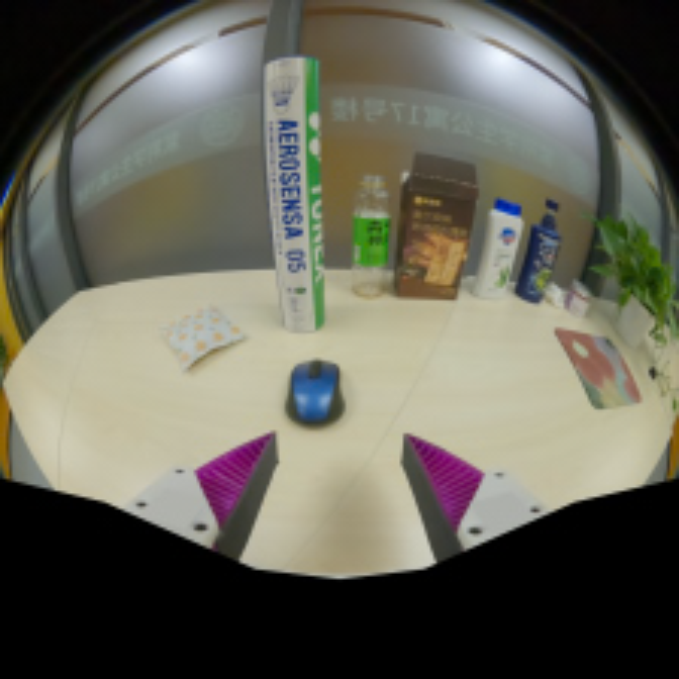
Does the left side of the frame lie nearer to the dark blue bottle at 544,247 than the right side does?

no

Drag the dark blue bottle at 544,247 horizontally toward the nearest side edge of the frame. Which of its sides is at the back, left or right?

left

